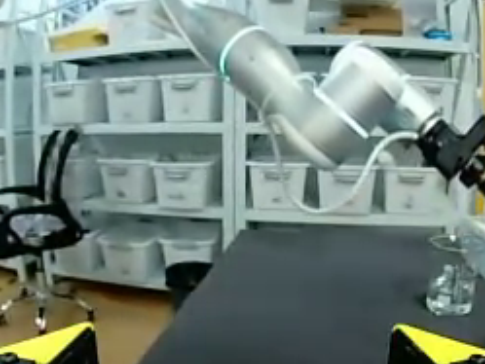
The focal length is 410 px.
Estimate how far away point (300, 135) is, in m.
0.549
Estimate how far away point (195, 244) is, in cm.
209.7
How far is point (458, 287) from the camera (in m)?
0.405
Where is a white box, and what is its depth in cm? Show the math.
Pixel: (191, 96)
Opposite edges: (190, 75), (192, 122)
Apparent size = √((192 - 190)² + (122 - 75)²) = 47 px
Actual size ≈ 23.0 cm
Distance from the camera = focal length · actual size / apparent size = 410 · 23.0 / 47 = 200.6 cm
